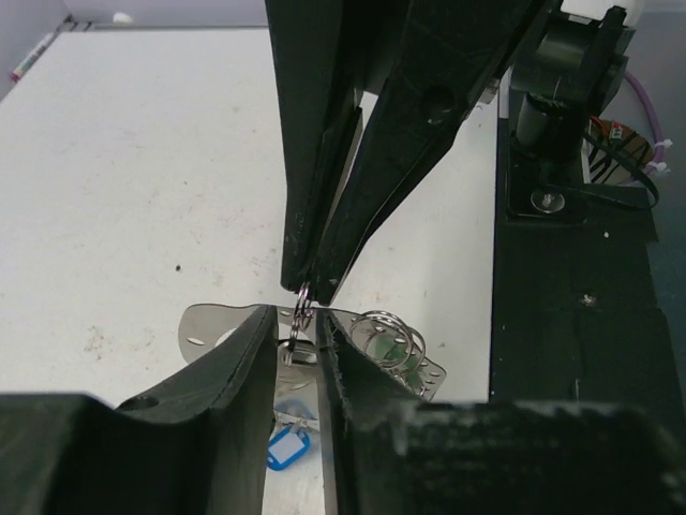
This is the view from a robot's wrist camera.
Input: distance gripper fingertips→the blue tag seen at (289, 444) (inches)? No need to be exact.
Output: approx. 10 in
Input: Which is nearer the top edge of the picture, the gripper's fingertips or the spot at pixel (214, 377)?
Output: the gripper's fingertips
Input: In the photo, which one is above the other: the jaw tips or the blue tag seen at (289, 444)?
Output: the jaw tips
